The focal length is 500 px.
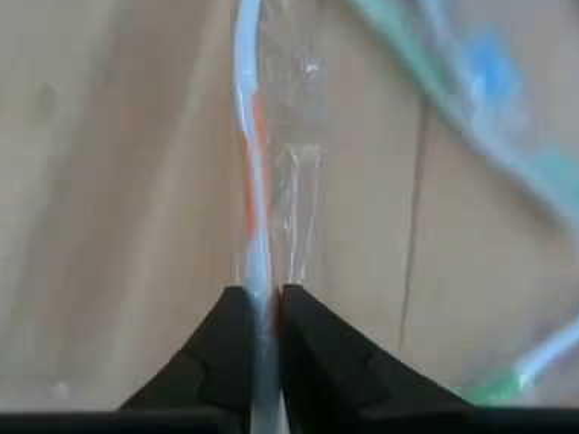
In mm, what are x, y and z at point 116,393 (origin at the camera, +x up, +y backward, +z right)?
(-52, -139, -51)

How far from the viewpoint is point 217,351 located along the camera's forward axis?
0.241ft

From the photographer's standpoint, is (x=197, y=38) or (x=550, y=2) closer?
(x=197, y=38)

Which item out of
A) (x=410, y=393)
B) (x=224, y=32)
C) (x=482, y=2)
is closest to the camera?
(x=410, y=393)

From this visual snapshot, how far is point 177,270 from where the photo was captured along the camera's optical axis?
156 millimetres

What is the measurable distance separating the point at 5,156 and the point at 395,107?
144 millimetres

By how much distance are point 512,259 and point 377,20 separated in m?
0.105

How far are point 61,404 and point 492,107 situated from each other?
0.173 metres

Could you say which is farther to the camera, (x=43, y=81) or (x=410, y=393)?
(x=43, y=81)

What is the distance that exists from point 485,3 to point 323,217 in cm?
12.7

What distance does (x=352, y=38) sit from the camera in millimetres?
204

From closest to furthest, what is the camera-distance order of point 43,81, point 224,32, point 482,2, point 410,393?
point 410,393 → point 43,81 → point 224,32 → point 482,2

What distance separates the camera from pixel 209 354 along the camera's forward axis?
0.236 ft

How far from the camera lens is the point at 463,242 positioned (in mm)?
178

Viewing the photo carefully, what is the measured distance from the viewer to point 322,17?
0.675 feet

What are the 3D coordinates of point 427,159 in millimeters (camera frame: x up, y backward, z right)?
(21, -188, 49)

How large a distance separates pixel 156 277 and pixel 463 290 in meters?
0.101

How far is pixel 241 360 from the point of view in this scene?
0.071 meters

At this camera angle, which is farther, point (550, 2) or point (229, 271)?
point (550, 2)

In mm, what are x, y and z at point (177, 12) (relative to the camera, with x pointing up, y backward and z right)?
(83, -195, -46)

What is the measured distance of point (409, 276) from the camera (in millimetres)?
170

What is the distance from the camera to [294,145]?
0.590ft
